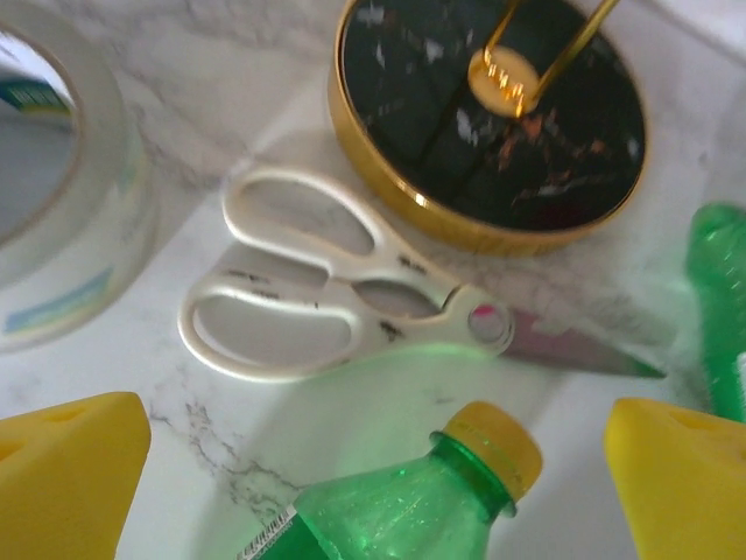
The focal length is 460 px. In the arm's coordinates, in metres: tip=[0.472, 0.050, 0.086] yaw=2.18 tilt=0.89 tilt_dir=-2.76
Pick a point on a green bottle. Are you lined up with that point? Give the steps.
Green bottle: at (408, 501)
Where the gripper would land if it went straight down: (324, 427)
Gap right in the image ≈ 0.017 m
Gap up in the image ≈ -0.019 m
Image right, in the arm's axes = (cos(yaw), sin(yaw)) = (cos(2.18), sin(2.18)) = (-0.572, 0.820)
Image up, in the arm's axes = (-sin(yaw), cos(yaw)) = (-0.820, -0.572)
Move = gap right · image right + gap up · image up = 0.017 · (-0.572, 0.820) + (-0.019) · (-0.820, -0.572) = (0.006, 0.025) m
Target = tip + move = (0.472, 0.050) + (0.006, 0.025) = (0.478, 0.075) m
Length of the move = √(0.006² + 0.025²) = 0.026 m
Lined up (within 0.02 m)? 0.026 ≥ 0.02, so no
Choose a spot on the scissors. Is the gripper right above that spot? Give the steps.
Scissors: at (351, 292)
Where the gripper would land if it went straight down: (324, 427)
Gap right in the image ≈ 0.007 m
Gap up in the image ≈ 0.048 m
Image right, in the arm's axes = (cos(yaw), sin(yaw)) = (cos(2.18), sin(2.18)) = (-0.572, 0.820)
Image up, in the arm's axes = (-sin(yaw), cos(yaw)) = (-0.820, -0.572)
Move = gap right · image right + gap up · image up = 0.007 · (-0.572, 0.820) + 0.048 · (-0.820, -0.572) = (-0.043, -0.022) m
Target = tip + move = (0.472, 0.050) + (-0.043, -0.022) = (0.429, 0.028) m
Length of the move = √((-0.043)² + (-0.022)²) = 0.048 m
Lined up (within 0.02 m)? 0.048 ≥ 0.02, so no
